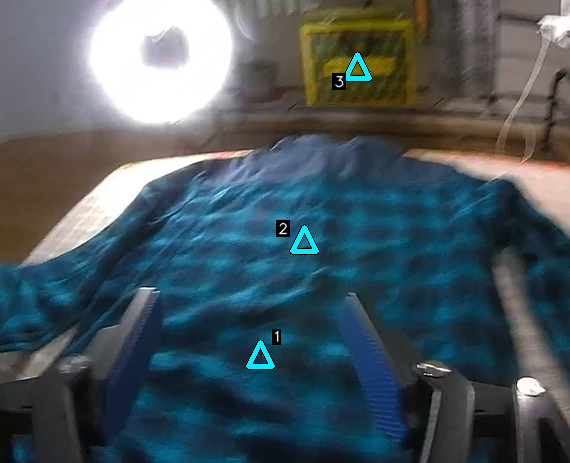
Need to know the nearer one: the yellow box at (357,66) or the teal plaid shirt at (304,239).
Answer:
teal plaid shirt
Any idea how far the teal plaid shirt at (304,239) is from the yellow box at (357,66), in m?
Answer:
0.795
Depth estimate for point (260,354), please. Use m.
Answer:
0.356
